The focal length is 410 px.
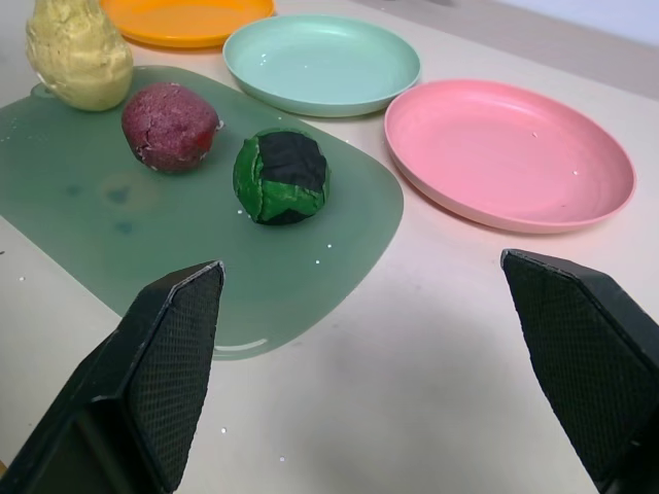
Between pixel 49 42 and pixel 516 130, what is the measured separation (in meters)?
0.377

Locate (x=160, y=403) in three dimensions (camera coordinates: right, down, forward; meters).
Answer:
(-0.027, 0.025, 0.065)

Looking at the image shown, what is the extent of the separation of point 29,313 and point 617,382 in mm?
253

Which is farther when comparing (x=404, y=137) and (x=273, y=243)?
(x=404, y=137)

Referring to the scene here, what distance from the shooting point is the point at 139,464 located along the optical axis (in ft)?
0.199

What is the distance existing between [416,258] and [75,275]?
20.3cm

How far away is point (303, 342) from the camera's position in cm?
21.4

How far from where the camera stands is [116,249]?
24.4cm

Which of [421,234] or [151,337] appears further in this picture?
[421,234]

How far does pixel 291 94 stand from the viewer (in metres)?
0.378

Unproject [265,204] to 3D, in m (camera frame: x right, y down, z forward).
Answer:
(-0.035, -0.025, 0.239)

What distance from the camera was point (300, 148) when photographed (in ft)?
0.776

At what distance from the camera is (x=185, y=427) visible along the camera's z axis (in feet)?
0.243

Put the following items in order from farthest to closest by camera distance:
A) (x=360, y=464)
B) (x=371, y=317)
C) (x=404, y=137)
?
(x=404, y=137) → (x=371, y=317) → (x=360, y=464)

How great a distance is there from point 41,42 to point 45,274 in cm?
17.2

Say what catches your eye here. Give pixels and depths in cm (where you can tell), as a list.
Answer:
- pale yellow pear (77, 54): 28.7 cm
- orange-yellow plate (185, 21)

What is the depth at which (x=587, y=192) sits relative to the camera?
0.306 metres

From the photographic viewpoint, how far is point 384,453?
0.181 metres
